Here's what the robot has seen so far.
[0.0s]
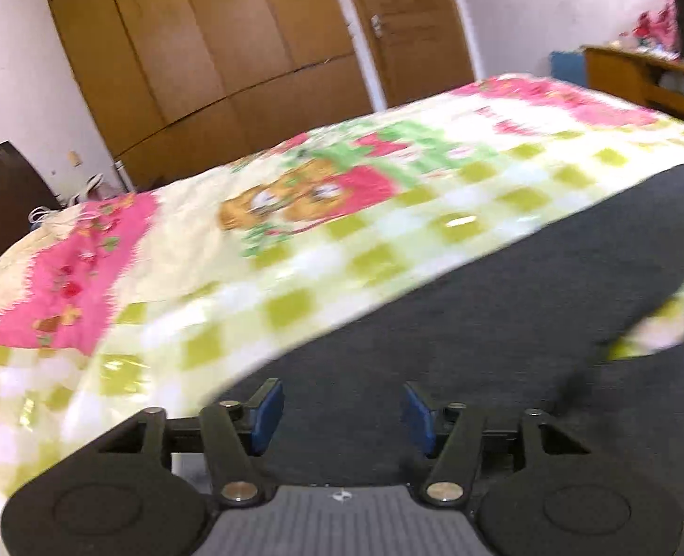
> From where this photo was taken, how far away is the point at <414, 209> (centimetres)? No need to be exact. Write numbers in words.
Forty-seven centimetres
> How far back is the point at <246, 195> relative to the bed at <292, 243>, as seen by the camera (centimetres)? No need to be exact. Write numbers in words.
Twenty-five centimetres
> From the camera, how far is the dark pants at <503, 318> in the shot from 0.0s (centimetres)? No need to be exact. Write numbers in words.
Twenty-six centimetres
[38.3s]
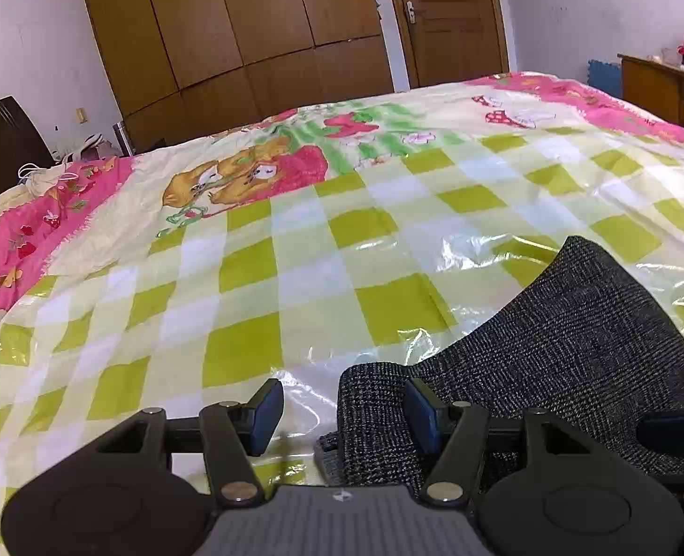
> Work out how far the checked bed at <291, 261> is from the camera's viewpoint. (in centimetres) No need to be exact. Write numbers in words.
Twenty-nine centimetres
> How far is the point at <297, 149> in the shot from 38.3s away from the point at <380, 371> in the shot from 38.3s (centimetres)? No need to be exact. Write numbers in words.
Forty-eight centimetres
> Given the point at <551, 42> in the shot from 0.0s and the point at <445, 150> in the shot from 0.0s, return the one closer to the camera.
The point at <445, 150> in the shot from 0.0s
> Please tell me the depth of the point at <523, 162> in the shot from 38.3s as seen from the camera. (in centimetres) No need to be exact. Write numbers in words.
Thirty-six centimetres
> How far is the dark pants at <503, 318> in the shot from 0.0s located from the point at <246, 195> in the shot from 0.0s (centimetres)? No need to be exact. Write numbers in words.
Sixty-two centimetres
